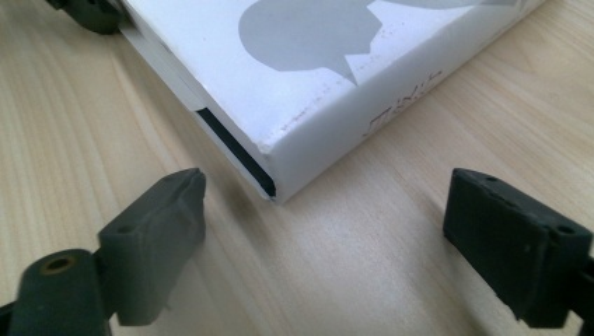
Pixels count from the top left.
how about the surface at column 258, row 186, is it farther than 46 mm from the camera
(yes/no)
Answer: Yes.
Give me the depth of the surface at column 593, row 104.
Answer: About 12.6 cm.
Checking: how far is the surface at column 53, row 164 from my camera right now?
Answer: About 11.6 cm.
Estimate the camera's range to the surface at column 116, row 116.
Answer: About 12.7 cm.
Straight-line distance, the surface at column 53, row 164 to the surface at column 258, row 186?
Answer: About 8.1 cm.
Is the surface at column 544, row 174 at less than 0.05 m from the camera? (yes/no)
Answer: No.
